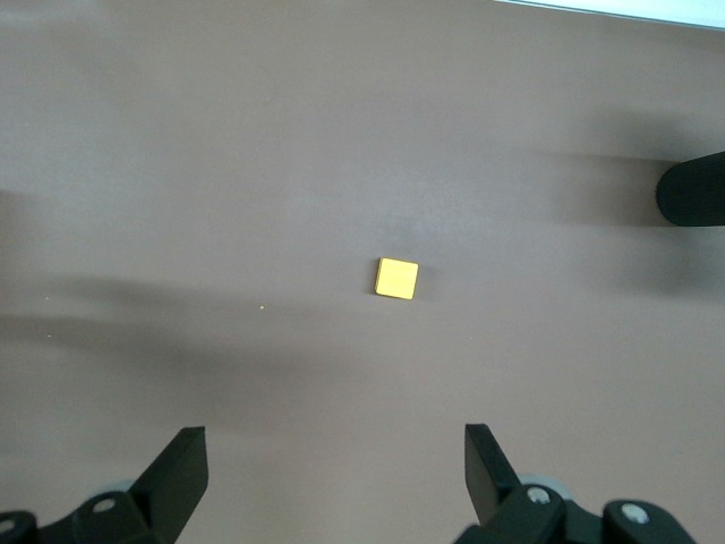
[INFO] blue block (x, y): not found
